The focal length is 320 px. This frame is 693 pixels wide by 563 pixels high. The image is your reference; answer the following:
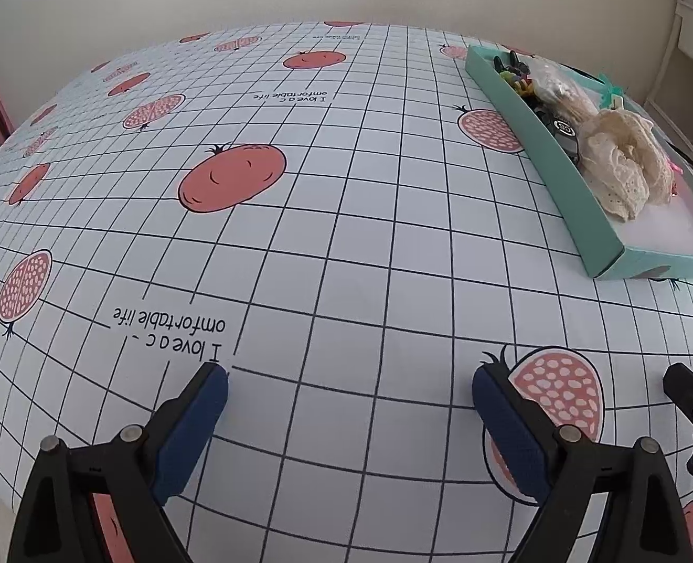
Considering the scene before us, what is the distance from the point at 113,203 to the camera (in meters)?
0.18

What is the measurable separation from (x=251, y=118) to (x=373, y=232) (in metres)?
0.15

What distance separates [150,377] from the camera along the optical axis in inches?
4.62

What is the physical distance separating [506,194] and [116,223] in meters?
0.25

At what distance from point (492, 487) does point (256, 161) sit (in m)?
0.21

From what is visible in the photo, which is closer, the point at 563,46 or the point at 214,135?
the point at 214,135

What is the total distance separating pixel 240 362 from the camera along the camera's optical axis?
0.12 m

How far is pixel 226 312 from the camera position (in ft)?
0.44

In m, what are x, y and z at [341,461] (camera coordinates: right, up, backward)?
(-0.002, -0.064, -0.102)

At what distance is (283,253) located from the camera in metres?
0.15

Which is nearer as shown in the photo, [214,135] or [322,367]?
[322,367]

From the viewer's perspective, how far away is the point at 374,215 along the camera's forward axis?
0.16 metres

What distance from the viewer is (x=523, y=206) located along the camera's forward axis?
0.558 ft

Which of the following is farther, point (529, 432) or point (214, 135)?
point (214, 135)

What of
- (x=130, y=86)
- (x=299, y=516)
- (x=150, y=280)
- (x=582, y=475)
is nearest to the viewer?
(x=582, y=475)

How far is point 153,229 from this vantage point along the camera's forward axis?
0.537 ft

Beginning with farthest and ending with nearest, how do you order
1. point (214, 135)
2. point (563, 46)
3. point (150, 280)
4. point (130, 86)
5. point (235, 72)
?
1. point (563, 46)
2. point (130, 86)
3. point (235, 72)
4. point (214, 135)
5. point (150, 280)

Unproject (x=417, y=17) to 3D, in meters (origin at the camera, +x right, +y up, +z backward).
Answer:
(0.130, 0.487, -0.435)

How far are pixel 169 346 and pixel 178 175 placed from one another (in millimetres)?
125

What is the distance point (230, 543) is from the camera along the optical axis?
83 mm

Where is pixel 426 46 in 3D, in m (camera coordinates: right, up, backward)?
(0.107, 0.315, -0.339)

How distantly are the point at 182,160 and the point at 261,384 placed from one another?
17.2 centimetres

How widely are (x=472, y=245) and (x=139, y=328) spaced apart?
0.17 metres
